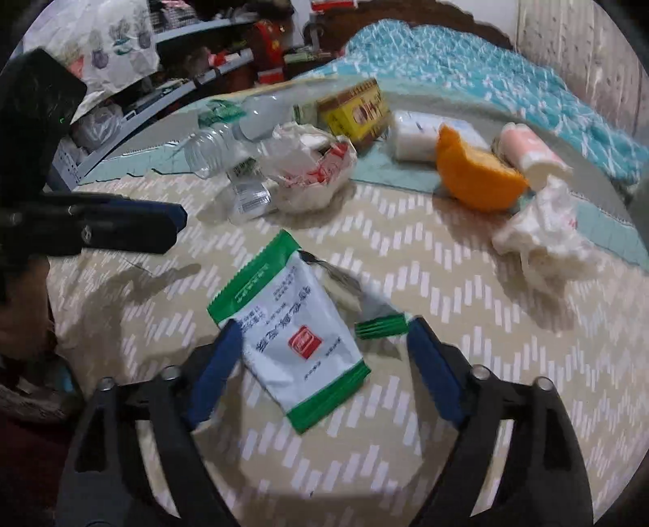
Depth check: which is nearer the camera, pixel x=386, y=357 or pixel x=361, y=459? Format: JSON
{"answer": "pixel x=361, y=459"}
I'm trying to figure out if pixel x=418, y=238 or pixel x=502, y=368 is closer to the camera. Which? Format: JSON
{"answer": "pixel x=502, y=368"}
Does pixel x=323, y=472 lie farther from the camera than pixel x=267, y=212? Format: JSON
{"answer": false}
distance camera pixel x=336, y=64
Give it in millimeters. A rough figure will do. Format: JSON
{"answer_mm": 668}
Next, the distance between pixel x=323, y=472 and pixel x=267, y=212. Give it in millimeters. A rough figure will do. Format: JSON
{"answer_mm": 166}
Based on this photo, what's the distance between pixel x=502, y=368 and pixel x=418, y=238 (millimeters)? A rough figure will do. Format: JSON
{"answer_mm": 94}
